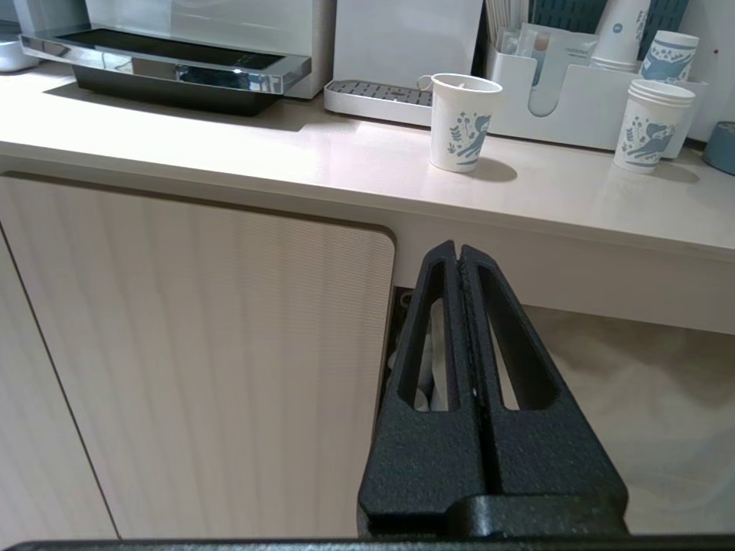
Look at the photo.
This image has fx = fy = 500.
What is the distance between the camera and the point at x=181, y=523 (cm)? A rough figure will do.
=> 83 cm
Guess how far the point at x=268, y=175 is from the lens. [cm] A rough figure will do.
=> 48 cm
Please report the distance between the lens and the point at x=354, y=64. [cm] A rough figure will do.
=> 70 cm
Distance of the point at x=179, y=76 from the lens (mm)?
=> 581 mm
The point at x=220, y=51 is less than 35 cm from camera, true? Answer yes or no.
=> No
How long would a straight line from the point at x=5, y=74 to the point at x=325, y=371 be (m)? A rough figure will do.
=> 0.55 m
